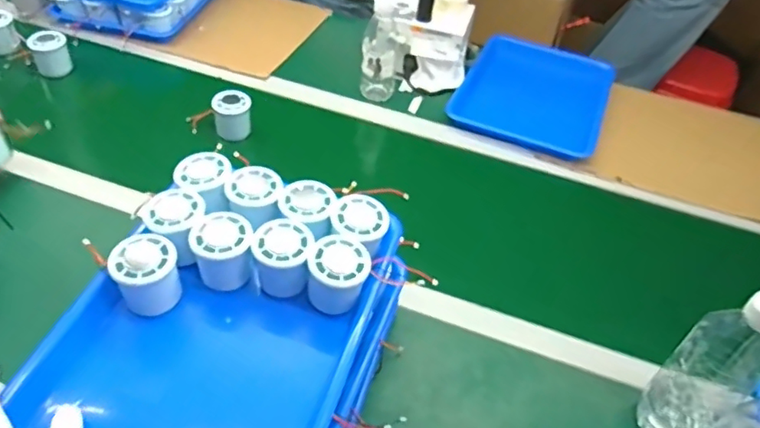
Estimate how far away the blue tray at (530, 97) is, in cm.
108.0
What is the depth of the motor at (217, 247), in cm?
57.5
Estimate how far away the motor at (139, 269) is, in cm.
54.8
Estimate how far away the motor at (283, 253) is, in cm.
57.3
